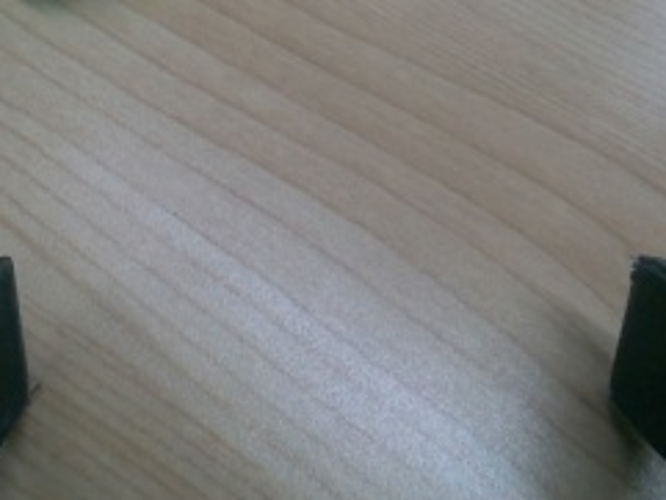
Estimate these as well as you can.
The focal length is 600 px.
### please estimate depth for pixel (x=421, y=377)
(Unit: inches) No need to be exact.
The z-distance from the camera to pixel (x=421, y=377) is 4 in.

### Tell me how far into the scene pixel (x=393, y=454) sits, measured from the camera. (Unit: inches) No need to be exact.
Measured from the camera, pixel (x=393, y=454) is 4 in away.

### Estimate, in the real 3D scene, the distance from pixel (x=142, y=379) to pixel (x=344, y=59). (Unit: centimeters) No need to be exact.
Pixel (x=142, y=379) and pixel (x=344, y=59) sit about 8 cm from each other.

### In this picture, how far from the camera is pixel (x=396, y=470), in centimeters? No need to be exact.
The estimated depth of pixel (x=396, y=470) from the camera is 9 cm.

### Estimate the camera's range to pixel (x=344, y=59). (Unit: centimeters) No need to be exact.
In this image, the depth of pixel (x=344, y=59) is roughly 13 cm.

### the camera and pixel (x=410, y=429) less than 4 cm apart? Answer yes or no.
No

